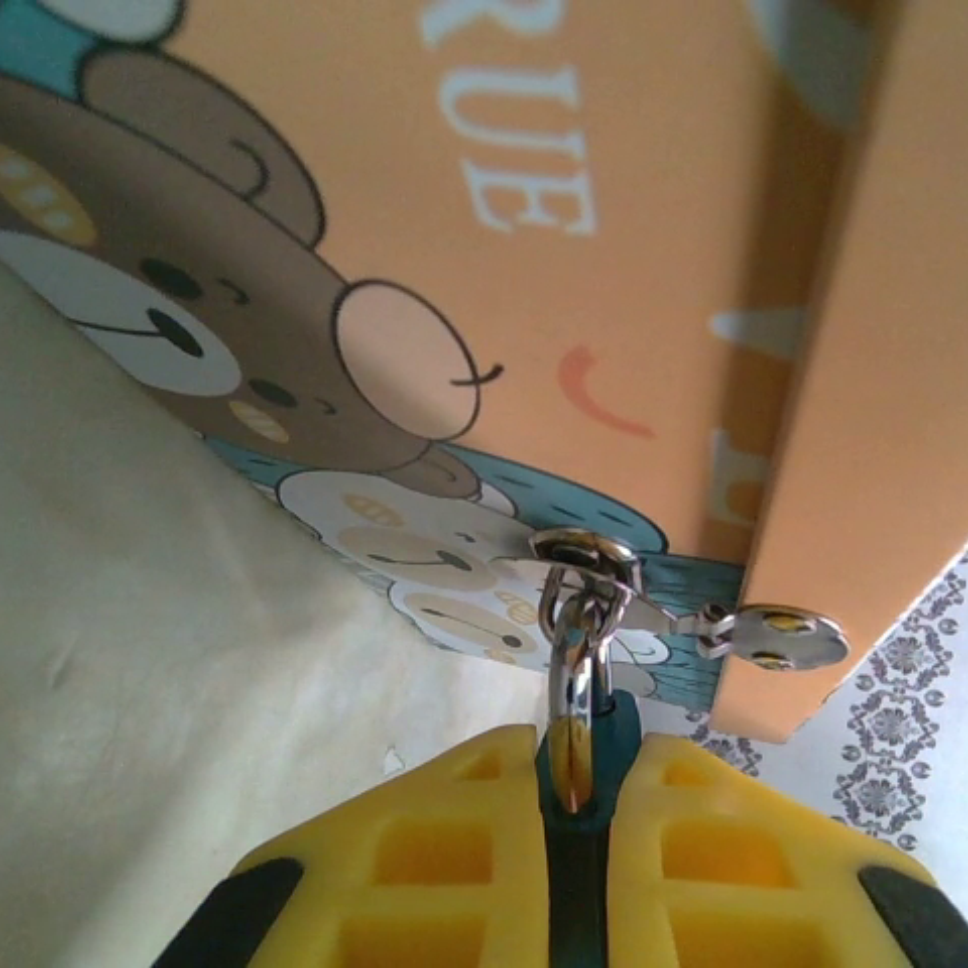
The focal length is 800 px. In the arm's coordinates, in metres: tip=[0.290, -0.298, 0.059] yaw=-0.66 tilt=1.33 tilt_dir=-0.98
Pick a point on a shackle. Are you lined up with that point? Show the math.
Shackle: at (575, 666)
Spot straight below the gripper: (242, 695)
Offset right in the picture ≈ 0.001 m
Offset up in the picture ≈ 0.023 m
Picture right, in the arm's axes = (cos(yaw), sin(yaw)) = (cos(-0.66), sin(-0.66)) = (0.790, -0.613)
Picture up, in the arm's axes = (-sin(yaw), cos(yaw)) = (0.613, 0.790)
Move = offset right × picture right + offset up × picture up = 0.001 × (0.790, -0.613) + 0.023 × (0.613, 0.790) = (0.015, 0.018) m
New position = tip + move = (0.290, -0.298) + (0.015, 0.018) = (0.305, -0.280) m
Length of the move = √(0.015² + 0.018²) = 0.023 m
Lined up (within 0.02 m)? 0.023 ≥ 0.02, so no
